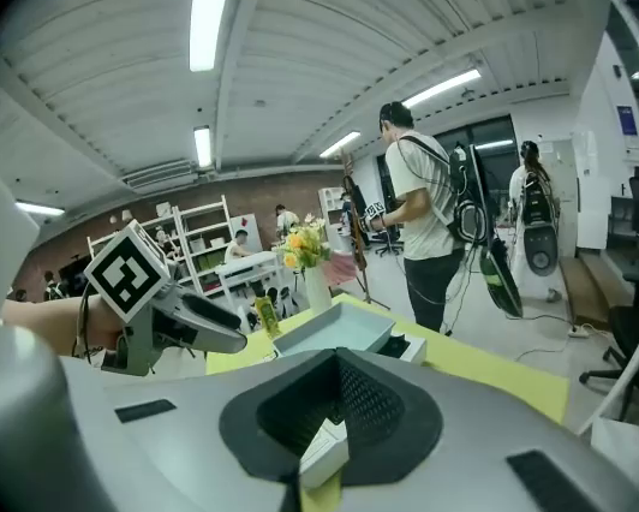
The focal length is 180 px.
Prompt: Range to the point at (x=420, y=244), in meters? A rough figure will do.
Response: approx. 0.77m

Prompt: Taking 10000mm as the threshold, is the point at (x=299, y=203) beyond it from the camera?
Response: no

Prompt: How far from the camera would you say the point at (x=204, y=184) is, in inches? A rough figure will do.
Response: approx. 148in

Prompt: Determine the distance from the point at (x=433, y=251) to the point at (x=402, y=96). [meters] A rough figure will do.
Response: approx. 3.15m

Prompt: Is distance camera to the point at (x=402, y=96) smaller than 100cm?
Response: no

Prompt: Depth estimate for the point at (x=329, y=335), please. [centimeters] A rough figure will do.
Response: approx. 38cm

